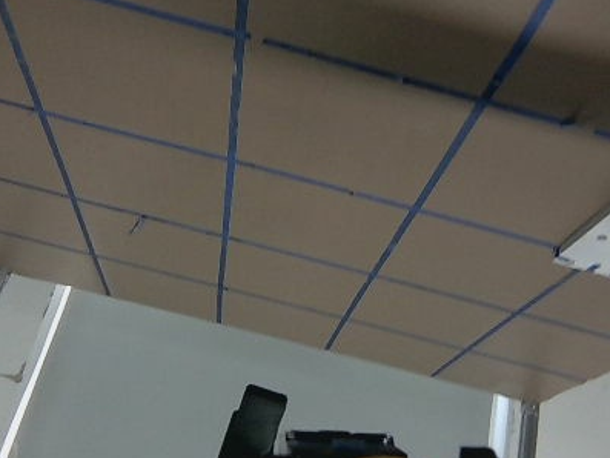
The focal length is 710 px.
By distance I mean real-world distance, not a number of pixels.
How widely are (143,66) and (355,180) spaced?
0.281 metres

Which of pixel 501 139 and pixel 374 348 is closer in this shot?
pixel 501 139

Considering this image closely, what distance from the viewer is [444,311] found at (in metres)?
1.196

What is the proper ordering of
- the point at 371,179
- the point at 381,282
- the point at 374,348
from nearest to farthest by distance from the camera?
the point at 371,179 → the point at 381,282 → the point at 374,348

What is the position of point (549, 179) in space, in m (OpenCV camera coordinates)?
(0.267, -0.055, 0.776)

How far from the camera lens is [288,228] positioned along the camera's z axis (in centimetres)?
102.9

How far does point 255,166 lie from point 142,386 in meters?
1.888

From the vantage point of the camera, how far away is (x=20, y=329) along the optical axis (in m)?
2.603

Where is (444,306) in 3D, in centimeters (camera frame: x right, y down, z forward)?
(23.2, 12.9, 118.2)

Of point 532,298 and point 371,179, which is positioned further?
point 532,298

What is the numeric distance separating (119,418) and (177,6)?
2140 mm

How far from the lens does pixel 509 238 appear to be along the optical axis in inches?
36.12

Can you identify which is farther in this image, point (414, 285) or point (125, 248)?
point (125, 248)

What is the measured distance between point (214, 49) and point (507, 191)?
0.366 meters

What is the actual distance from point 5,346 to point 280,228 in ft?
6.240

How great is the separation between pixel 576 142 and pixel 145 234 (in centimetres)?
71.1

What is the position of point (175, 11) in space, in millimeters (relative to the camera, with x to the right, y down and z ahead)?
(-119, -200, 662)

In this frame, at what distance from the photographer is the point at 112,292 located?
150.4 centimetres

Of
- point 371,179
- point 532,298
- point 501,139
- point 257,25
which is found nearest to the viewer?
point 257,25

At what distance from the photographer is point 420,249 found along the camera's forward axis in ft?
3.300

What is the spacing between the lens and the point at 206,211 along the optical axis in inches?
40.89

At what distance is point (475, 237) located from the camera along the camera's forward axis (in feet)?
3.075

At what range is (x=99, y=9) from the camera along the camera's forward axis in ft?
2.242
